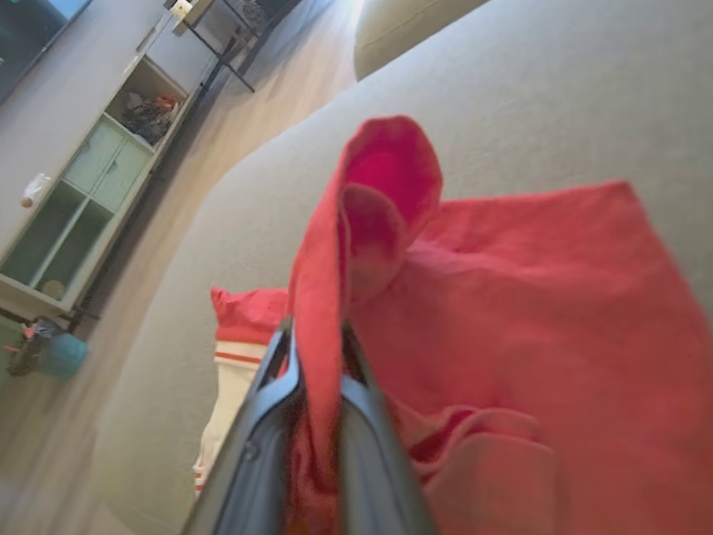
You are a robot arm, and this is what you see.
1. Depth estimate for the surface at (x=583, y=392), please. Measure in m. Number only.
0.15
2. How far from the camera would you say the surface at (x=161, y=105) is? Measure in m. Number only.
2.50
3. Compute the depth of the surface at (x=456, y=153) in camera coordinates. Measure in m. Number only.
0.28
